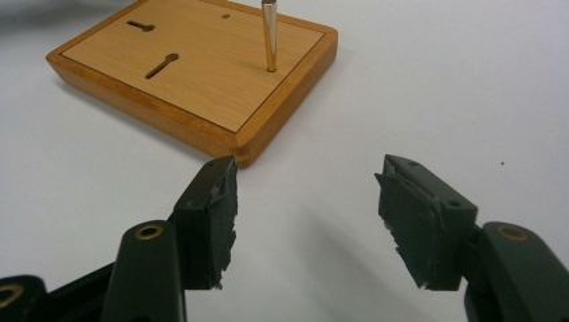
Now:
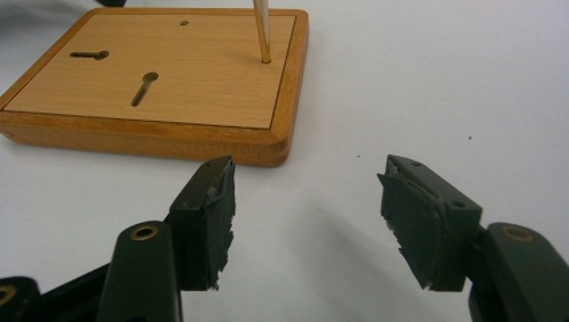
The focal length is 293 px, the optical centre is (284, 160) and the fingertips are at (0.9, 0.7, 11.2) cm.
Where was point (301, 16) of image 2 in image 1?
[330, 35]
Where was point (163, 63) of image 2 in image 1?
[188, 48]
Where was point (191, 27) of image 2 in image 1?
[229, 21]
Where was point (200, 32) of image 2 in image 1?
[233, 28]
